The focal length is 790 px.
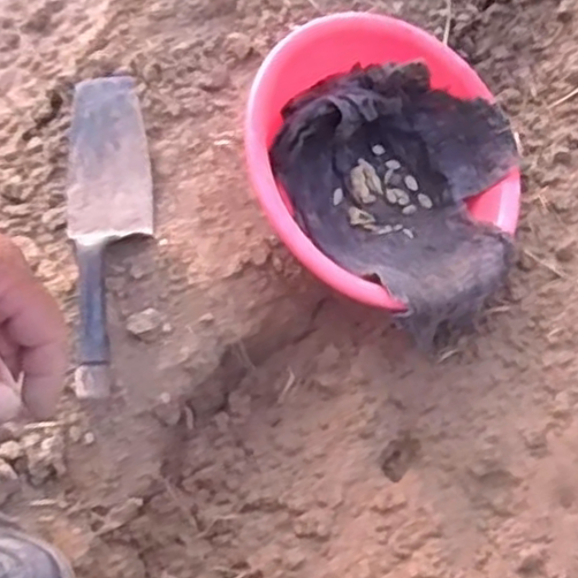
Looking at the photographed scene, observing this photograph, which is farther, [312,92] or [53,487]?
[312,92]

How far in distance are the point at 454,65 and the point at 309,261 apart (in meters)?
0.233

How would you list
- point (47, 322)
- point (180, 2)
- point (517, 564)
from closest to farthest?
point (47, 322)
point (517, 564)
point (180, 2)

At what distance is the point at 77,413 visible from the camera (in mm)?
628

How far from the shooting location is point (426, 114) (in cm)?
70.8

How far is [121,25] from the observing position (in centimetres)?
76.8

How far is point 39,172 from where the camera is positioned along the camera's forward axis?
70.6 centimetres

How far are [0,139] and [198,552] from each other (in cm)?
41.1

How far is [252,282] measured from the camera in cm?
66.8

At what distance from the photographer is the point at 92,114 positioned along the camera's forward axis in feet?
2.222

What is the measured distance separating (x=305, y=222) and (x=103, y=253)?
16.3cm

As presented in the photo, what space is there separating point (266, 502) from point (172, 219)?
9.52 inches

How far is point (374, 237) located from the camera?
0.680 m

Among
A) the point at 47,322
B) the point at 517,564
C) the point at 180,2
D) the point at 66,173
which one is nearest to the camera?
the point at 47,322

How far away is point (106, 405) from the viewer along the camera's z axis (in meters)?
0.629

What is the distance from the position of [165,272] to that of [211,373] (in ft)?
0.304

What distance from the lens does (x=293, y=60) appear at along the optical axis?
639mm

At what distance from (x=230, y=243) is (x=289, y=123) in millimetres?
111

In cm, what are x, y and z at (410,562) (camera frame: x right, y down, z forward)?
(9.7, 21.5, 62.9)

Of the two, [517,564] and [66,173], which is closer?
[517,564]

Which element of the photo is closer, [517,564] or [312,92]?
[517,564]

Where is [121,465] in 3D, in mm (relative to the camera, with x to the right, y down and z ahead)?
(-122, 131, 626)

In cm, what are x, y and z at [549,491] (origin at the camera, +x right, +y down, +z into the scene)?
(21.2, 16.4, 63.0)
